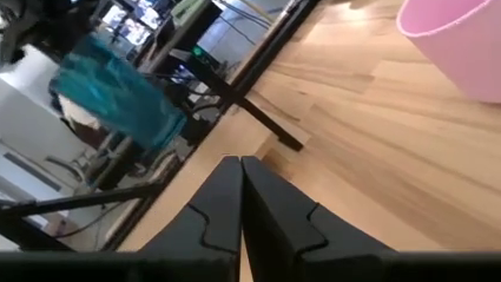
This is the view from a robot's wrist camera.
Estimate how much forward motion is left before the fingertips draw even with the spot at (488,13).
13.7 cm
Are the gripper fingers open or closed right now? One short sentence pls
The gripper looks closed, with its two dark fingers meeting in the middle.
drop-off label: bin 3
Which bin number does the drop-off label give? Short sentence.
The drop-off label says bin 3.
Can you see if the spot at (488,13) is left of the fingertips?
no
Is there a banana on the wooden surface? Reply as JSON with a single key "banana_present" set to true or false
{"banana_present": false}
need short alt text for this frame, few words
Dark gripper over a wooden tabletop
